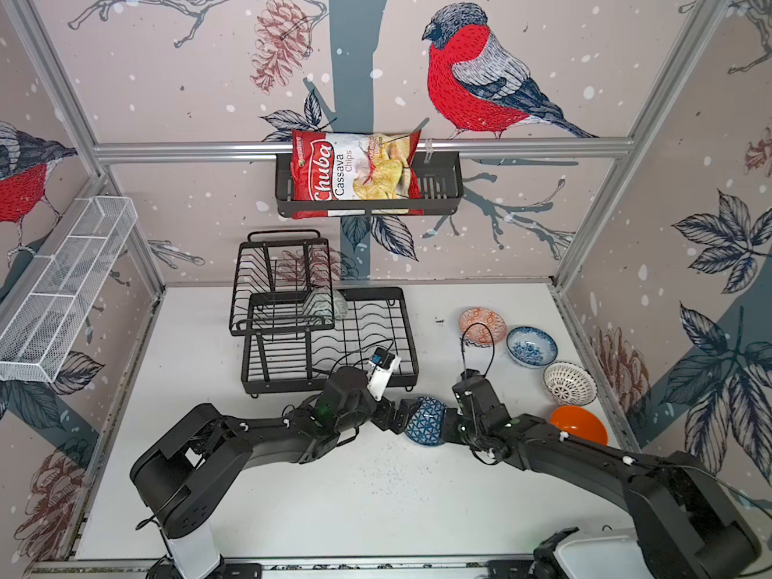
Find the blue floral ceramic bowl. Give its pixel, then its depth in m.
(531, 345), 1.077 m
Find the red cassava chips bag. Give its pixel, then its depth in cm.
(326, 167), 90.9 cm
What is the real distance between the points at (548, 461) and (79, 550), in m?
0.839
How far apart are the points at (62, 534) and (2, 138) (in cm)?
75.3
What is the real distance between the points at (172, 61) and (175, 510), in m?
0.830
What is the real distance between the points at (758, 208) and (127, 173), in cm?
124.7
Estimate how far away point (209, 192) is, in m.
1.077
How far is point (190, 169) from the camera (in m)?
1.032
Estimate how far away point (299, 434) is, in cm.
62.5
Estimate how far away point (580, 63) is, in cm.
86.0
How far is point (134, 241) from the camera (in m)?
1.144
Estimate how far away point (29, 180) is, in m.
0.799
